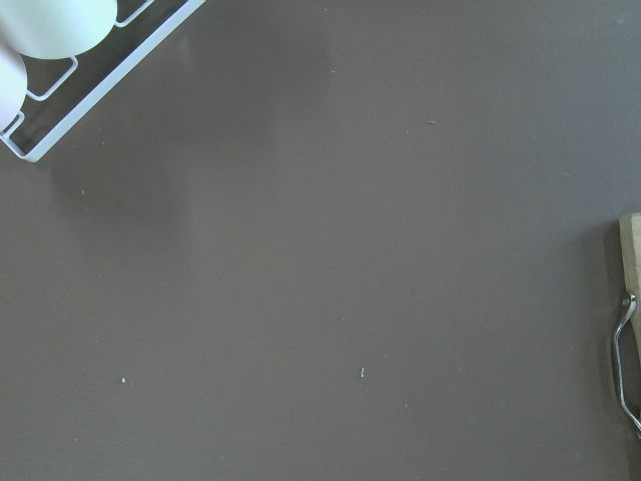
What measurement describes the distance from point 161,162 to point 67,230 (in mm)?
93

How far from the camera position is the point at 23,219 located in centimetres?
37.5

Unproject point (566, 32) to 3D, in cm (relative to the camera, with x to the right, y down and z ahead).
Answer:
(20.2, -17.4, 38.2)

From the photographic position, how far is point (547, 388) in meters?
0.366

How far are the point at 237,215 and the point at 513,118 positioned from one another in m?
0.237

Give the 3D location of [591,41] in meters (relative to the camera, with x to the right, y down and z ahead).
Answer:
(0.223, -0.166, 0.382)

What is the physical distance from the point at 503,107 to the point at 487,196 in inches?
2.93

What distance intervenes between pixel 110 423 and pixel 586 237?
40.5 centimetres

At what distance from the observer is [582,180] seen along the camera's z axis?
375mm

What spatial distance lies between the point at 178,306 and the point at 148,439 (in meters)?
0.106

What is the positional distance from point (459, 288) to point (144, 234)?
0.255 meters

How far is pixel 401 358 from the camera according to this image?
36.8 cm

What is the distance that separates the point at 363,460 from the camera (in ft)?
1.192

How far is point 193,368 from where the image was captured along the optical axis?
14.48 inches

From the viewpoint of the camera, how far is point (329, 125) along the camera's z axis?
0.378 meters

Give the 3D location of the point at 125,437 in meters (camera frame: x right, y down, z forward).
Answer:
(-0.153, 0.152, 0.365)

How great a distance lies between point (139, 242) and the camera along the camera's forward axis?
374 millimetres

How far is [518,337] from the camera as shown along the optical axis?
0.368 metres
